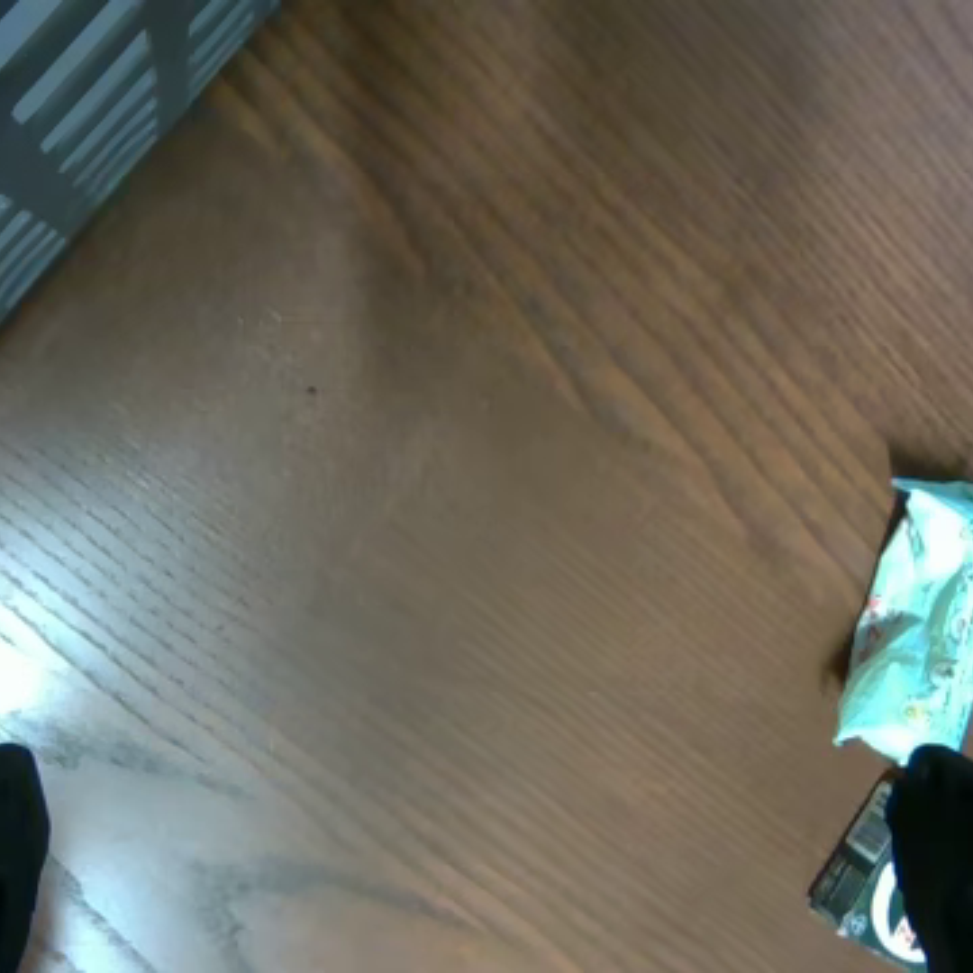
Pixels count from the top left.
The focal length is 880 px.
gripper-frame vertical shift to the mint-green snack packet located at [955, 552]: down by 96 millimeters
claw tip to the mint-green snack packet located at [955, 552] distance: 304 millimeters
